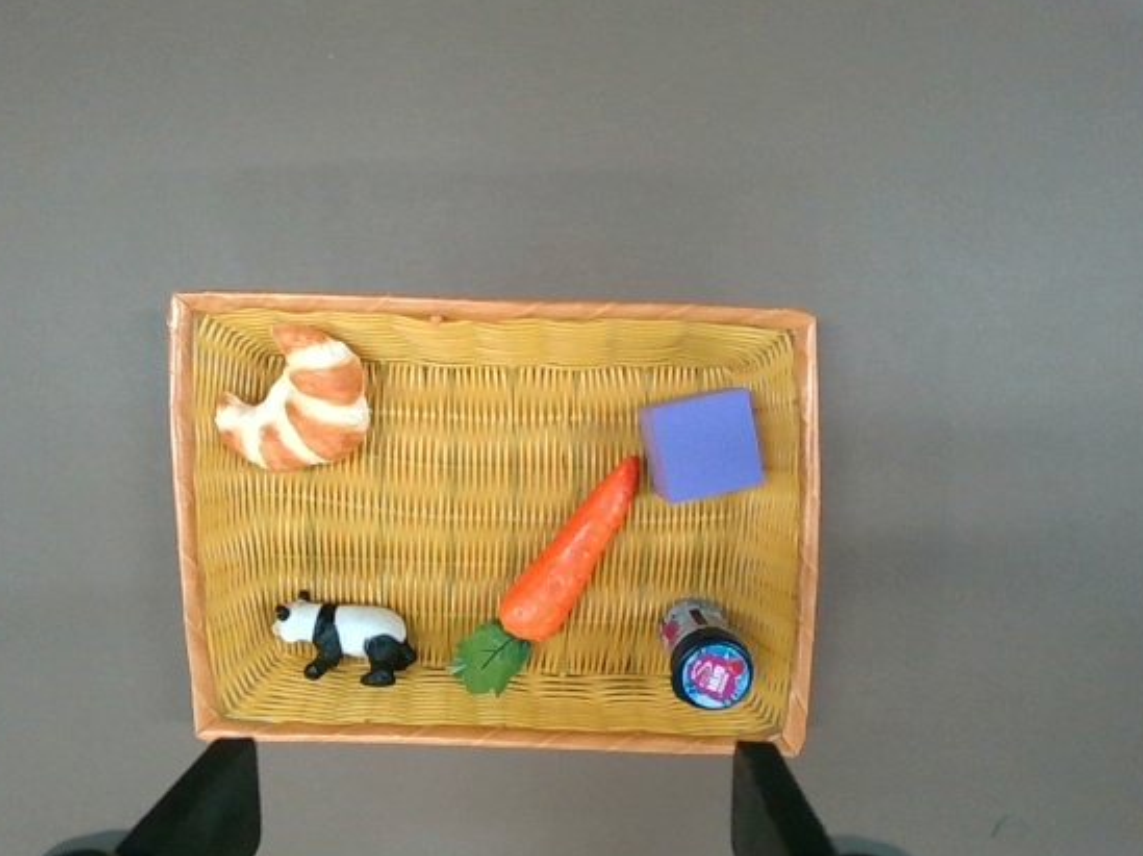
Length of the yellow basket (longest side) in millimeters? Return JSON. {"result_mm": 396}
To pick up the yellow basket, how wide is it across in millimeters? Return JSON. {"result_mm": 275}
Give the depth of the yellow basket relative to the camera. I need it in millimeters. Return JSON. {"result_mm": 551}
